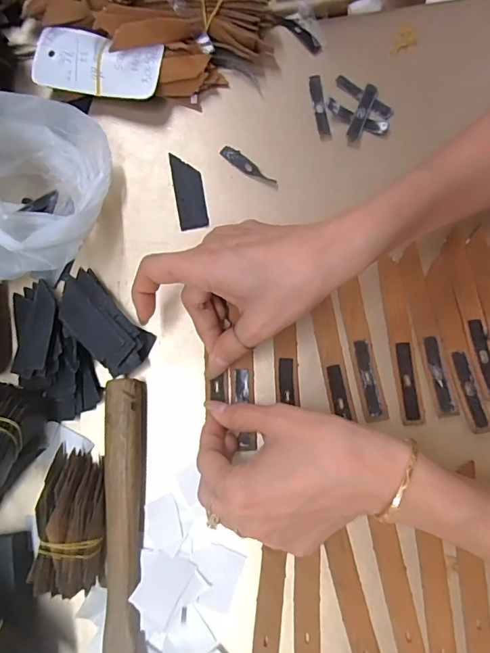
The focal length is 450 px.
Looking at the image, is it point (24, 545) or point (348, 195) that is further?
point (348, 195)

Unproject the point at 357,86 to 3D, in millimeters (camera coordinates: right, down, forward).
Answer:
(92, -197, 368)

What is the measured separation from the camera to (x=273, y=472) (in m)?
0.24

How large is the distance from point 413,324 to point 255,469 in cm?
16.0

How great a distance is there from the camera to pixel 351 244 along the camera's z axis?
0.25 metres

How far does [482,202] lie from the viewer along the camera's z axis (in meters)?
0.28

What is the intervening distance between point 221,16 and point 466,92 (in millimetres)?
205

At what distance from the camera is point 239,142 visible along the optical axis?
360mm

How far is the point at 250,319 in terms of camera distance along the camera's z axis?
0.906 ft

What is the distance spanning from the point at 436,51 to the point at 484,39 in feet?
0.13

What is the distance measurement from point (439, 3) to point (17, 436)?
0.47 m

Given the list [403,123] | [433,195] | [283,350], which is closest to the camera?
[433,195]

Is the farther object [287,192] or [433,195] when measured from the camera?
[287,192]

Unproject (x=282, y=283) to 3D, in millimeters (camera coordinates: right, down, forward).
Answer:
(21, -24, 256)

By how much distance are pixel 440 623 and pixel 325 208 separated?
0.29 m

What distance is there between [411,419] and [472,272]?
118 millimetres

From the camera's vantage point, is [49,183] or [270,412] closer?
[270,412]

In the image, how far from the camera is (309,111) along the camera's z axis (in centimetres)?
36.4

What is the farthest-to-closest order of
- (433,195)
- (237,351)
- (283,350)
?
1. (283,350)
2. (237,351)
3. (433,195)

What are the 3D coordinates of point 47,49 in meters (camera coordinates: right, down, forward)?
(-0.159, -0.222, 0.359)

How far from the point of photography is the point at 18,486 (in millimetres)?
316

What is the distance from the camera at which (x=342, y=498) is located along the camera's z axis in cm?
24.1

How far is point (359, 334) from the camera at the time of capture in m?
0.32
